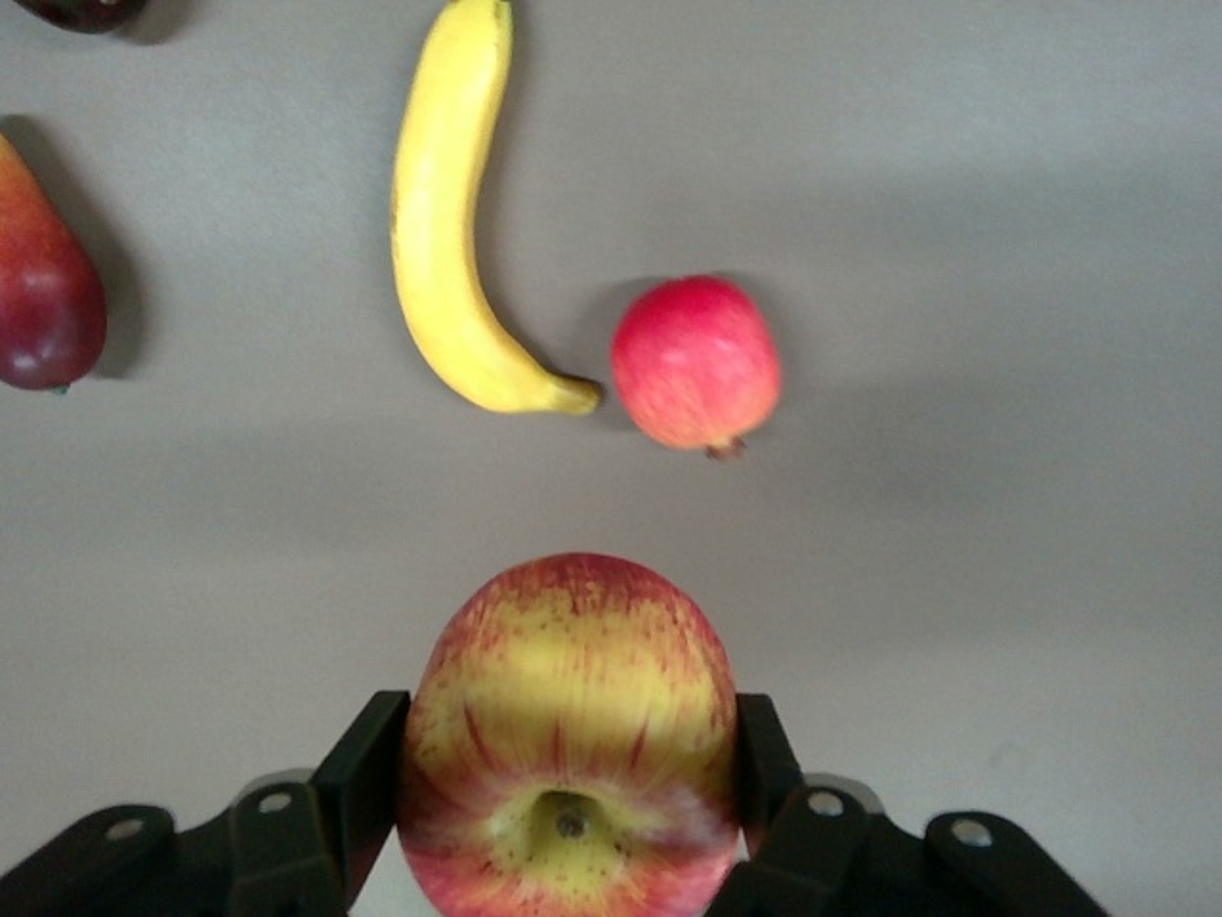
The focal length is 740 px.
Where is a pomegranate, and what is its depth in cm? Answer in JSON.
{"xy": [694, 352], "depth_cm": 30.8}
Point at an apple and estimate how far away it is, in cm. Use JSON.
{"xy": [566, 778], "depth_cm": 12.8}
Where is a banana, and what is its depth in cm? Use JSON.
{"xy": [478, 358], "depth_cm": 34.6}
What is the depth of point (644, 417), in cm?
33.0
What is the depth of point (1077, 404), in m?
0.390
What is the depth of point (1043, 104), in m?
0.338
